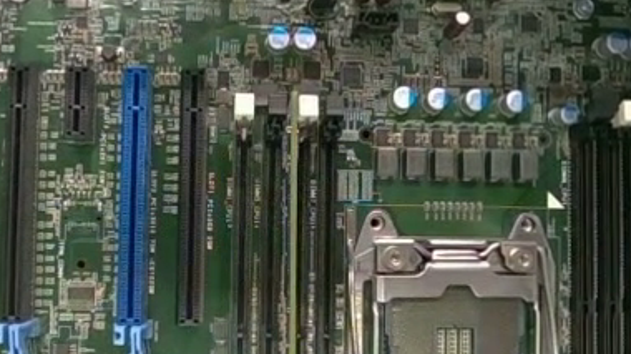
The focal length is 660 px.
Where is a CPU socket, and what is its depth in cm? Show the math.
Pixel: (454, 344)
Opposite edges: (351, 352), (558, 352)
Span in pixels = 558 − 351 = 207 px
Real span ≈ 7.8 cm
Distance from the camera = focal length × real span / span in pixels = 660 × 7.8 / 207 = 24.9 cm
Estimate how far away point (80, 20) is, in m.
0.243
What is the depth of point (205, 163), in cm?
24.1
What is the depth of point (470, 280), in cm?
23.6
